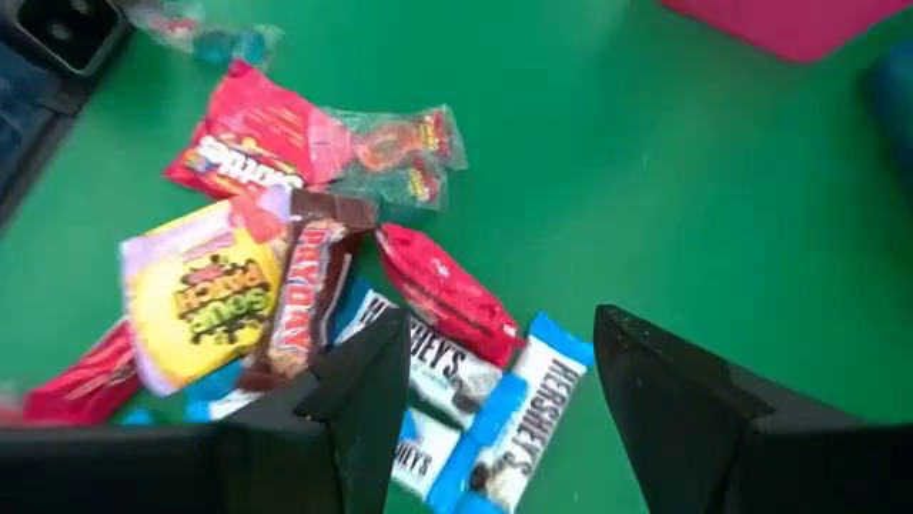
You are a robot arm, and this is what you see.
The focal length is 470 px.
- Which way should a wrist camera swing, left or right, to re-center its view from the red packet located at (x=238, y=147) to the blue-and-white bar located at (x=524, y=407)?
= right
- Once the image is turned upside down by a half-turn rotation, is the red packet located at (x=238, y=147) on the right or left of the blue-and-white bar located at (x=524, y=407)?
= right
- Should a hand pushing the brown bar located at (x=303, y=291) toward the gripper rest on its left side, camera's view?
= yes
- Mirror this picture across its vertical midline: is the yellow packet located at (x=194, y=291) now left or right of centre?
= right
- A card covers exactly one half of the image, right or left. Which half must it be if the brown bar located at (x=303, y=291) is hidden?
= left
